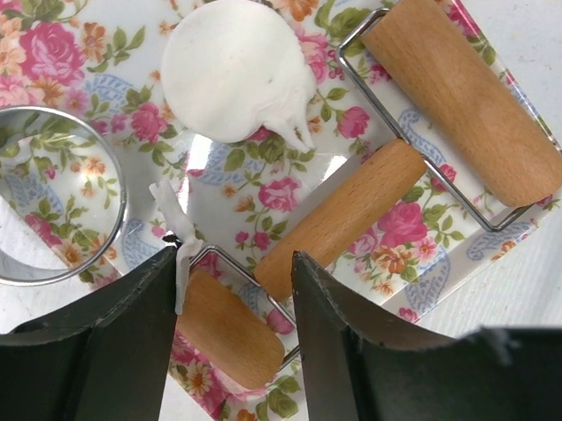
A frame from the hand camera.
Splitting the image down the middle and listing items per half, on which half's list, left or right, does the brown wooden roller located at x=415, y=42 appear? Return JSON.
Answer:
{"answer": "right"}
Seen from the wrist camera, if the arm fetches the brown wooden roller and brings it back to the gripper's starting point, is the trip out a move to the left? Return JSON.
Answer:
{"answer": "no"}
